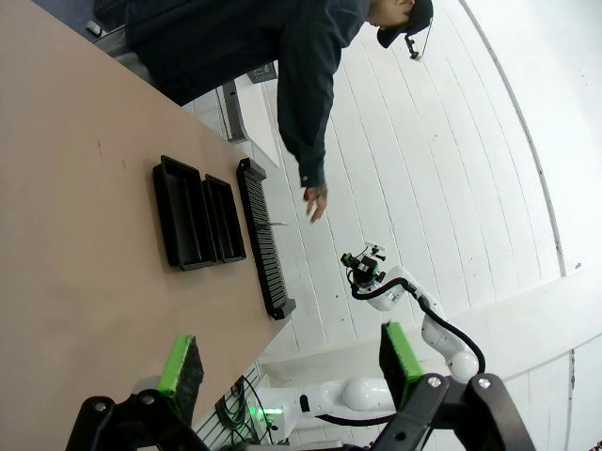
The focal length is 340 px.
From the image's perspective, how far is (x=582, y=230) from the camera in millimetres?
1737

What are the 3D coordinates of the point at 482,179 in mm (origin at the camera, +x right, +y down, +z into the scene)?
(1160, -319, 1940)

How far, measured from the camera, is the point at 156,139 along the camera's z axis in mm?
550

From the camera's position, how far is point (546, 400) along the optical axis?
169.8 cm

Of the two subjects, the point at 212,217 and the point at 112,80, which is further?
the point at 212,217

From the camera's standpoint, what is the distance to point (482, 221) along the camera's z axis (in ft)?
6.315

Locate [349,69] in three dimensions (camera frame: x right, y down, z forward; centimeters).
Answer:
(34.4, -111.8, 216.7)

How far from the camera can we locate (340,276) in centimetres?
207.9

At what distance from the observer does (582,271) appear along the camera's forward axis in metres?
1.699

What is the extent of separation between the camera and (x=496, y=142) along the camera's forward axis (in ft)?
6.337

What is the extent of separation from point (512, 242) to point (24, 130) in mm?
2302

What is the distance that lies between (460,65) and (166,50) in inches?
81.08

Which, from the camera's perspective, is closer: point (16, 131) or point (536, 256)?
point (16, 131)

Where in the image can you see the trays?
[181, 214]

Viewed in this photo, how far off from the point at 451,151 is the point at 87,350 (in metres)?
2.172

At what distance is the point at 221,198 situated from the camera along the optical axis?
761 mm

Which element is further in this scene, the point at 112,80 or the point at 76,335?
the point at 112,80

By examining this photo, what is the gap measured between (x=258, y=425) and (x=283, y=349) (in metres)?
1.218
